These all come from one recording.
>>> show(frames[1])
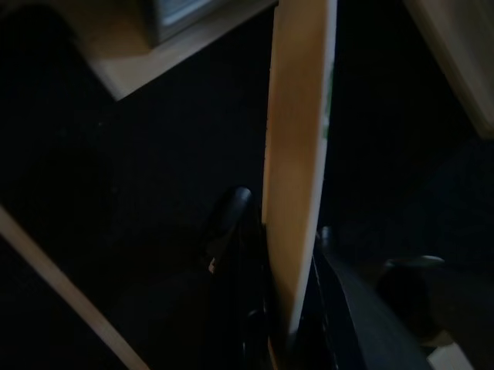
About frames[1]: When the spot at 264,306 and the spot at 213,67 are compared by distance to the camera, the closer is the spot at 264,306.
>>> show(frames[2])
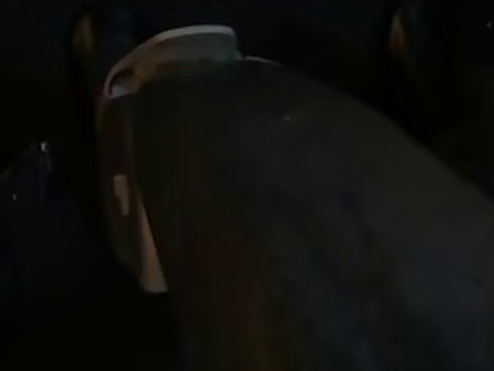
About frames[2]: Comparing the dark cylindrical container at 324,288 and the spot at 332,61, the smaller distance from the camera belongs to the dark cylindrical container at 324,288.
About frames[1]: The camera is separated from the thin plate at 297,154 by 66 mm.
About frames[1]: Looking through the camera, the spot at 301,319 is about 67 mm away.
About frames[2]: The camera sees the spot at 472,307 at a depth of 127 mm.
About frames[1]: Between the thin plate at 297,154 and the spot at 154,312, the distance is 627 mm.
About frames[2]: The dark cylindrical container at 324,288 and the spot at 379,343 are 15 mm apart.
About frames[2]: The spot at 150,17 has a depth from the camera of 606 mm.
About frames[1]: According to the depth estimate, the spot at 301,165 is 63 mm from the camera.
